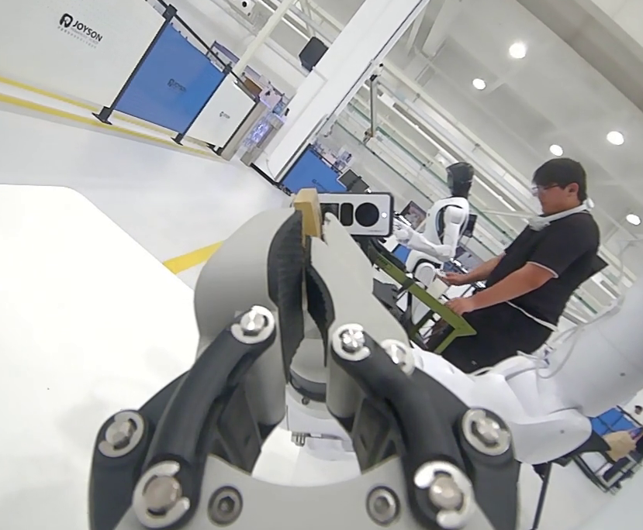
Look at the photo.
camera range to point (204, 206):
3.2 m
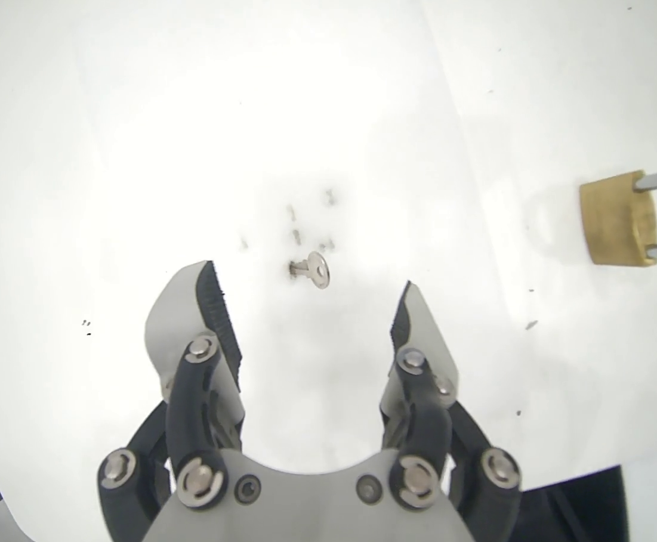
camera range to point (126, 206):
0.2 m
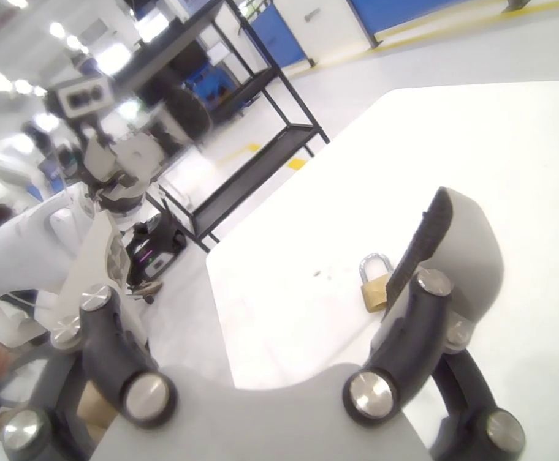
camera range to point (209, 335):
1.5 m
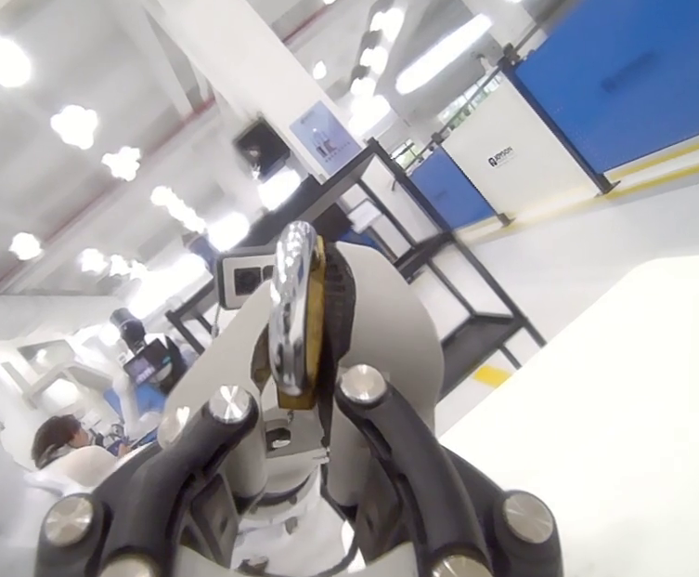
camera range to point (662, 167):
2.7 m
